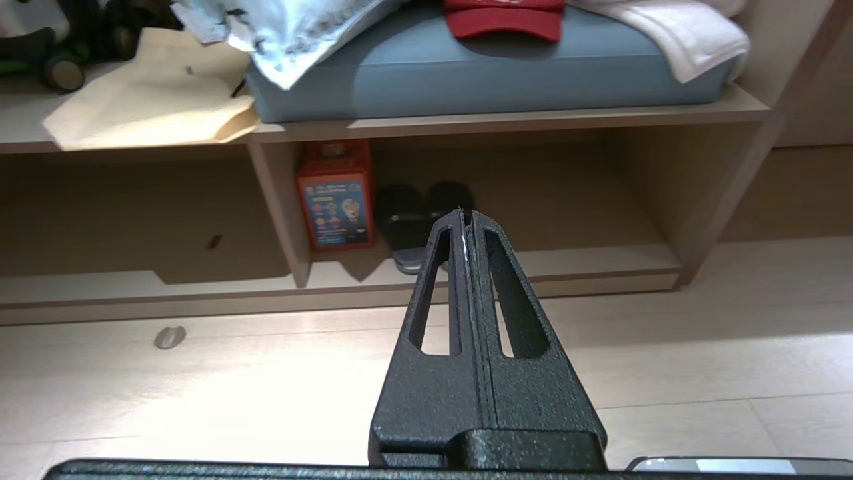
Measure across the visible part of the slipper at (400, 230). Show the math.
Actual span ≈ 10.5 cm
Edges: (384, 236), (429, 220)
Span in pixels = √((429 − 384)² + (236 − 220)²) = 48 px
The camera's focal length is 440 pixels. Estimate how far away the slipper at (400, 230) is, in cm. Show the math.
Depth = focal length × actual span ÷ span in pixels = 440 × 10.5 ÷ 48 = 96.2 cm
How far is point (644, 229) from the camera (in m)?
0.982
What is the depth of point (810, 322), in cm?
88.4
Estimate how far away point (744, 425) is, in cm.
74.9
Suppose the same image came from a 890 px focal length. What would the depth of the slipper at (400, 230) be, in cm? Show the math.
Depth = focal length × actual span ÷ span in pixels = 890 × 10.5 ÷ 48 = 194.7 cm
